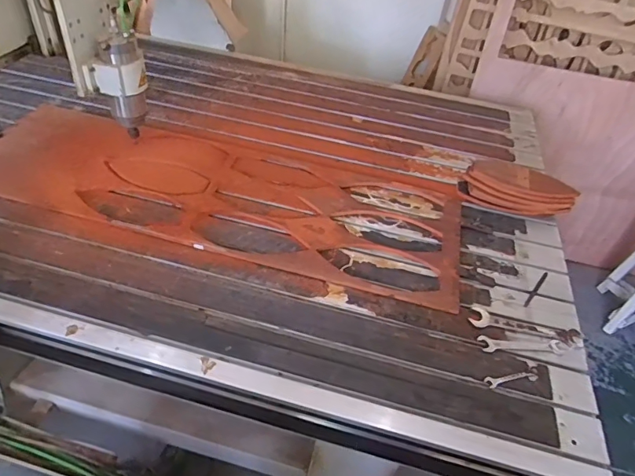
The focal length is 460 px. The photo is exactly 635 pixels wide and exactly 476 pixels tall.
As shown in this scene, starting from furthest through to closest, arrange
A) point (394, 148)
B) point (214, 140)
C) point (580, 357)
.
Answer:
point (394, 148)
point (214, 140)
point (580, 357)

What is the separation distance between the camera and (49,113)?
4.955 ft

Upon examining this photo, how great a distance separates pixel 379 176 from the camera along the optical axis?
1476 mm

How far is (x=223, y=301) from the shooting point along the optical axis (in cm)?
104.2

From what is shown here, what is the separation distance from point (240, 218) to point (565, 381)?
2.770ft

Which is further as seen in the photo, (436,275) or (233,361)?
(436,275)

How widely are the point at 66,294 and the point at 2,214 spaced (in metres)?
0.355

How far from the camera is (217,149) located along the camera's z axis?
1450 millimetres

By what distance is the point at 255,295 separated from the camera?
3.482 feet

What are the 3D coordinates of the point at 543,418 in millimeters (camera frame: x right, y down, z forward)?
(438, 350, 912)

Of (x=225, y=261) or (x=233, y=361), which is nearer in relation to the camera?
(x=233, y=361)

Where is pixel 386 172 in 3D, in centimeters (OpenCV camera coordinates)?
(22.0, -21.1, 149.8)

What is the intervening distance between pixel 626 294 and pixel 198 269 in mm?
1974

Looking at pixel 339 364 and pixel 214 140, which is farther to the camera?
pixel 214 140

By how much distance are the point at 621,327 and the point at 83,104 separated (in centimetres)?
237.0

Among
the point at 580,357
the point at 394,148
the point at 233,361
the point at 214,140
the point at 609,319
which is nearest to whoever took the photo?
the point at 233,361

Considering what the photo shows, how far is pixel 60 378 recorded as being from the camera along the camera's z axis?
1260 millimetres

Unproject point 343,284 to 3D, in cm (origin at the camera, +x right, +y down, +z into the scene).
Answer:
(6.2, 11.1, 110.9)

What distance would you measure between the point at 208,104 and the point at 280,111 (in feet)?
0.852

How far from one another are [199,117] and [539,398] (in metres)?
1.316

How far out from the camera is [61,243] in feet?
3.714

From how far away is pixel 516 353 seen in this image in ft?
3.344

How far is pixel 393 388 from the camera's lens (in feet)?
2.999
